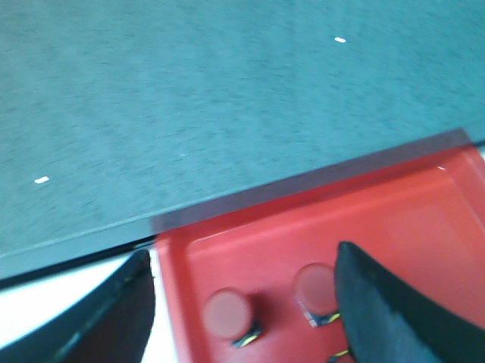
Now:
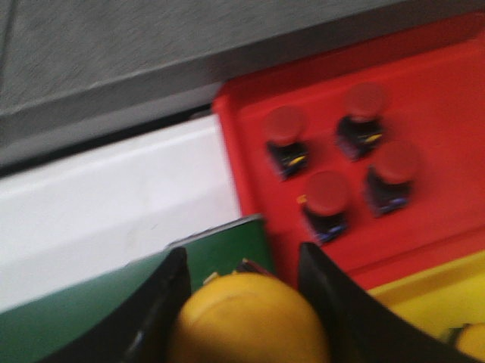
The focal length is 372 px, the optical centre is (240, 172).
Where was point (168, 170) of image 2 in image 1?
hidden
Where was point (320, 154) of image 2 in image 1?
[278, 313]
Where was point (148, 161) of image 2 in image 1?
hidden
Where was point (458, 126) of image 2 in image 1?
[437, 283]
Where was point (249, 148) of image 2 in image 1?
[197, 299]
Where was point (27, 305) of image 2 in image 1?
out of view
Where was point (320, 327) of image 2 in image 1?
on the gripper
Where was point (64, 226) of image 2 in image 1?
out of view
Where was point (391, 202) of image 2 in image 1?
out of view
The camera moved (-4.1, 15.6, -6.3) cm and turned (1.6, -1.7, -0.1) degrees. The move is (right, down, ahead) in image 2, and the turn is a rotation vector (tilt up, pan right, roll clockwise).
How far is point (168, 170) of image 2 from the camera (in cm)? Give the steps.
Match in image 1: hidden, so can't triangulate
Depth ≈ 41.6 cm
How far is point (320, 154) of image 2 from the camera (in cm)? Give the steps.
Match in image 1: (278, 313)
Lens distortion: small
With the camera's turn undone = (278, 313) rotated by (-1.6, 1.7, 0.1) degrees = (289, 326)
Parallax in y = 326 - 154 = 172 px
Pixels from centre = 326 - 172 = 154 px
Depth = (focal length * move down - pixels from centre * move ahead) / parallax = (372 * 15.6 - 154 * (-6.3)) / 172 = (5803.2 - (-970.2)) / 172 = 6773.4 / 172 = 39.4 cm
